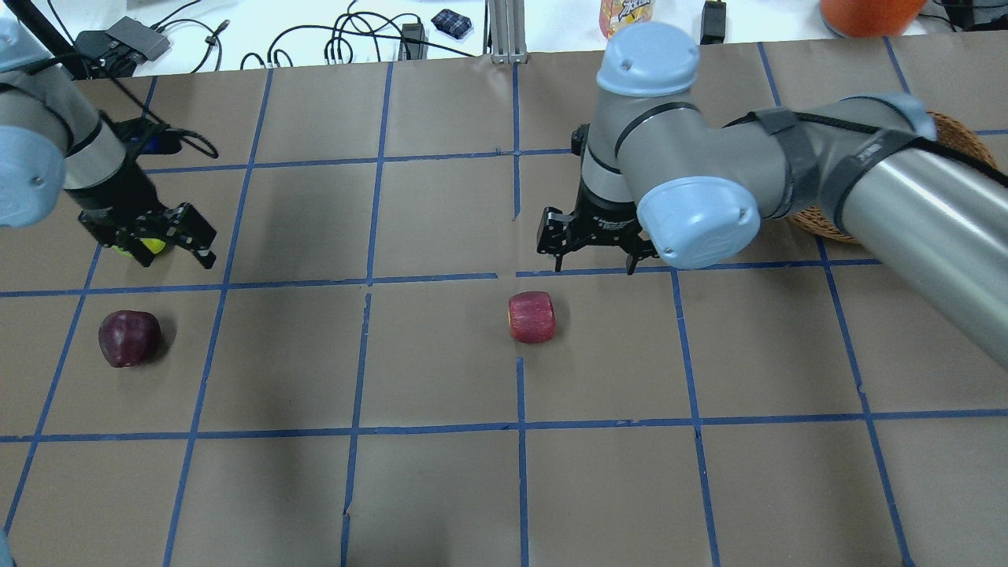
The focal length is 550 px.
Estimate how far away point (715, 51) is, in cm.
105.5
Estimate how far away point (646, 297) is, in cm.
85.7
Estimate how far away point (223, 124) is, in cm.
104.7
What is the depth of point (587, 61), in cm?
105.7
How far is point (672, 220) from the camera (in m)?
0.389
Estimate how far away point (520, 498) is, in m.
0.742
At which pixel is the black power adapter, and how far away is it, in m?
(713, 14), 1.177 m
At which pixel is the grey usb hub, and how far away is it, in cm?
(143, 39), 122.7 cm
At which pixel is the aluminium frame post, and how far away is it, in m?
(505, 18), 0.973 m
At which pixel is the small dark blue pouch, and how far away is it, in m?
(456, 25), 1.203 m
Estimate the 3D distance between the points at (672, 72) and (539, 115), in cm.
61.6
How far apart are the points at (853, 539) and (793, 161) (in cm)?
57.4
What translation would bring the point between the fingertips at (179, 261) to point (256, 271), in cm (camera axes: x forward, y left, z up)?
17.1, -2.5, -0.9
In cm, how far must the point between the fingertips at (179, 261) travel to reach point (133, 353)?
18.5
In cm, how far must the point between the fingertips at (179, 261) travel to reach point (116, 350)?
19.1
